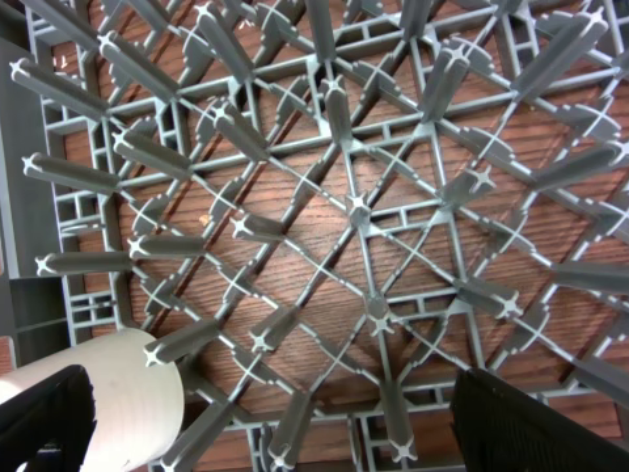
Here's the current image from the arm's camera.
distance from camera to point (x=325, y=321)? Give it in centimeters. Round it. ~28 centimeters.
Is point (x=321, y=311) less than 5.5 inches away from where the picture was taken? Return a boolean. False
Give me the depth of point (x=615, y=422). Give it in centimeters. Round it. ~26 centimeters.
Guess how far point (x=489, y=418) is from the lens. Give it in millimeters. ~84 millimeters.
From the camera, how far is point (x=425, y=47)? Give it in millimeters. ~269 millimeters.
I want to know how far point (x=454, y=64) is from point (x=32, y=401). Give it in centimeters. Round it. ~19 centimeters.
